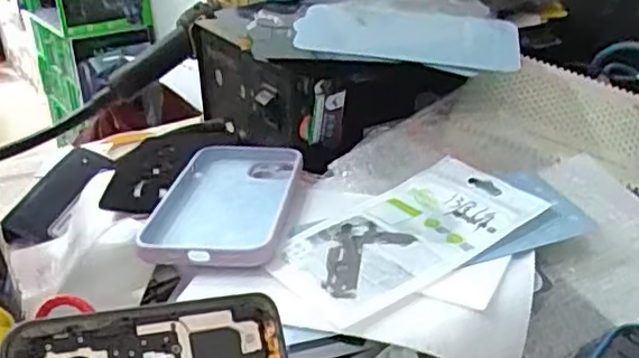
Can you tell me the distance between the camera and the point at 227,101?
2.005ft

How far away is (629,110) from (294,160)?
23.5 cm

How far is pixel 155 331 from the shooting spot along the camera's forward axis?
0.184 m

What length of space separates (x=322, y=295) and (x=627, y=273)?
163mm

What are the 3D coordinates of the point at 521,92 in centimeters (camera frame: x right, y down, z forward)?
(14.2, -6.1, 47.6)

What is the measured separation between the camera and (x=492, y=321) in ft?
1.036

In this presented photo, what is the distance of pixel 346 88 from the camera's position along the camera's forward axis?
472mm

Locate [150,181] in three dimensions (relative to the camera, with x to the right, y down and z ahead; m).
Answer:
(-0.111, 0.002, 0.447)

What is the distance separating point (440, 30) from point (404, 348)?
24.9 centimetres

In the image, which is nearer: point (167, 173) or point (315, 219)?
point (315, 219)

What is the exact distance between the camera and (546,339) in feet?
1.046

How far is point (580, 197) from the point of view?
410mm

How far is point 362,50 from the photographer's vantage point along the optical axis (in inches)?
17.78

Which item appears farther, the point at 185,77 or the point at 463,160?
the point at 185,77

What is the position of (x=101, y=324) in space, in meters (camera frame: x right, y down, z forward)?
(-0.057, 0.038, 0.178)

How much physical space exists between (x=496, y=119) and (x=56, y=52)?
5.496 ft

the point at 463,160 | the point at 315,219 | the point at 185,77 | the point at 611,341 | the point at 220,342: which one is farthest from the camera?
the point at 185,77

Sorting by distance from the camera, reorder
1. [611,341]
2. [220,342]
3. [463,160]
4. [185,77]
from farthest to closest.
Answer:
[185,77], [463,160], [611,341], [220,342]

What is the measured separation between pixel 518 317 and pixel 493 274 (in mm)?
29

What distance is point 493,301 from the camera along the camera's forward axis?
0.324 meters

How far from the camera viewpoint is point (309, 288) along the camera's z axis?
340mm

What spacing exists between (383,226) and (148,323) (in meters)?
0.216

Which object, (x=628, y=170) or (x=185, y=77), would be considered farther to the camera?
(x=185, y=77)
